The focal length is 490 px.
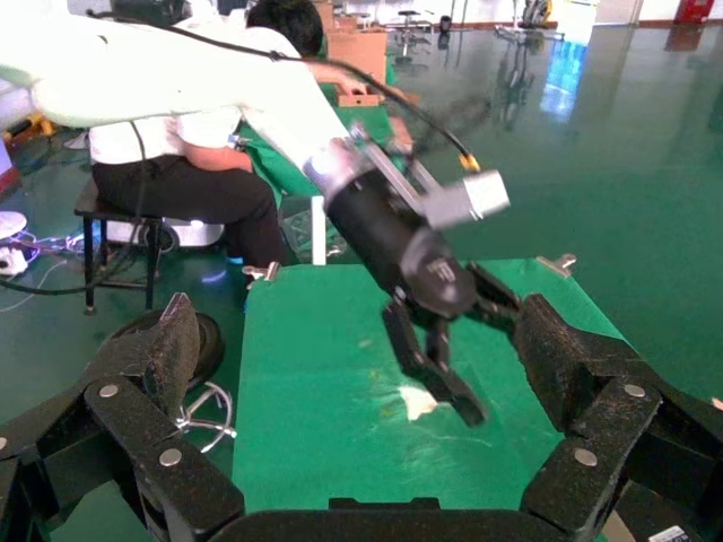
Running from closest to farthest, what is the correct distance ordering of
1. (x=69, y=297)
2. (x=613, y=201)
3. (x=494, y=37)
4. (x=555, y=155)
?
(x=69, y=297), (x=613, y=201), (x=555, y=155), (x=494, y=37)

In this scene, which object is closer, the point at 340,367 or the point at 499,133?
the point at 340,367

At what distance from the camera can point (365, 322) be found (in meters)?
0.809

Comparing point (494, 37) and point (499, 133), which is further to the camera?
point (494, 37)

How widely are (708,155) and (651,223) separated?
111.7 centimetres

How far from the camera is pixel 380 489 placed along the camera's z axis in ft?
1.833

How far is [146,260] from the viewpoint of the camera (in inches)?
77.14

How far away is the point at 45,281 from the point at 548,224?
2.361 m

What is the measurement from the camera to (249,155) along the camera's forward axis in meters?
1.699

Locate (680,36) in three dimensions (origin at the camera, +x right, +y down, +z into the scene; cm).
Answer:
(323.0, -238.6, 526.7)

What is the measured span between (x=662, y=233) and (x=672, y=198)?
16.55 inches

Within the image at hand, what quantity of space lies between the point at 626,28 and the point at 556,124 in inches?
111.37

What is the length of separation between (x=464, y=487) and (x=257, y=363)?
1.088 feet

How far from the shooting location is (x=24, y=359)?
1.729m

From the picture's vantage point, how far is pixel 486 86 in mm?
4313

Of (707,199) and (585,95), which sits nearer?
(707,199)

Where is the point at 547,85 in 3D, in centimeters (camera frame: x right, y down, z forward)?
(158.2, -159.5, 436.2)

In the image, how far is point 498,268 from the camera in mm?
948

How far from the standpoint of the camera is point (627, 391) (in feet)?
0.332

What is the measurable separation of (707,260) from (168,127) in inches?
88.97

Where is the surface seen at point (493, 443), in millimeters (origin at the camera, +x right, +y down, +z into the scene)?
(162, 214, 621)

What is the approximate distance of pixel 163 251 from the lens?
2.204m

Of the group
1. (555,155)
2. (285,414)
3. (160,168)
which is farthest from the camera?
(555,155)
